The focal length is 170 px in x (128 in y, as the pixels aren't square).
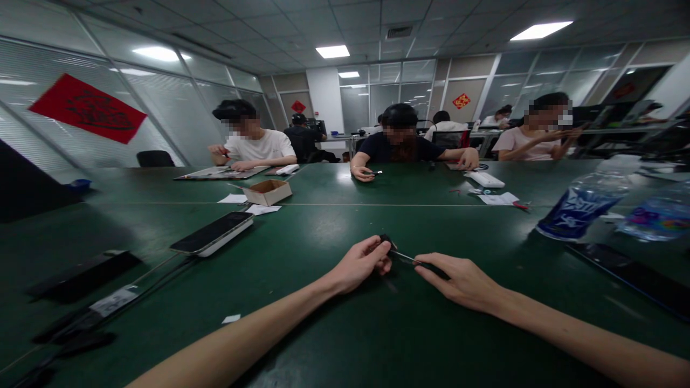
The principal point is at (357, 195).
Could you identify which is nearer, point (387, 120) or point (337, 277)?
point (337, 277)

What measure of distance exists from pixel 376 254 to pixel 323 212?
31.1cm

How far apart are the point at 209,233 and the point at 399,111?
0.957m

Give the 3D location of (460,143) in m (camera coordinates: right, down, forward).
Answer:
(1.321, -0.885, 2.153)

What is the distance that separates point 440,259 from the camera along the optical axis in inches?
10.01

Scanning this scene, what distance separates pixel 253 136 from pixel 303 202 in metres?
0.878

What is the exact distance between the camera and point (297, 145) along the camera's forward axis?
226.0 centimetres

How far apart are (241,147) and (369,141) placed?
0.940 meters

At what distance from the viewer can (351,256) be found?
27.8 centimetres

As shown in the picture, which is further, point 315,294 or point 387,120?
point 387,120

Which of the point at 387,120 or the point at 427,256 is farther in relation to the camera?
the point at 387,120

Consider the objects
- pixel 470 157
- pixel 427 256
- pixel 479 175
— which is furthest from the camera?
pixel 470 157

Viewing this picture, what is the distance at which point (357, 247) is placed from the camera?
291 millimetres

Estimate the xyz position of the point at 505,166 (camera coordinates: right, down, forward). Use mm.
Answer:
(1068, -269, 1210)

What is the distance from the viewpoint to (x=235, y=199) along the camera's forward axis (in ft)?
2.074

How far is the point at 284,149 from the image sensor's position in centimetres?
118.7

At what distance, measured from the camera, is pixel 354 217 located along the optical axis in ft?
1.640

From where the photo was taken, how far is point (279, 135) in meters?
1.170

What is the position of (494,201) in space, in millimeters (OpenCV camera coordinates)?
(455, 29, 558)

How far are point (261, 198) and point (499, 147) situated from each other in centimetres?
164.3

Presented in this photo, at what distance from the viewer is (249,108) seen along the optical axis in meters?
1.032

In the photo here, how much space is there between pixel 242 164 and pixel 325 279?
1016 mm

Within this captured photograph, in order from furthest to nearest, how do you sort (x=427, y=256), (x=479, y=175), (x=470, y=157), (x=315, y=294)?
(x=470, y=157) → (x=479, y=175) → (x=427, y=256) → (x=315, y=294)
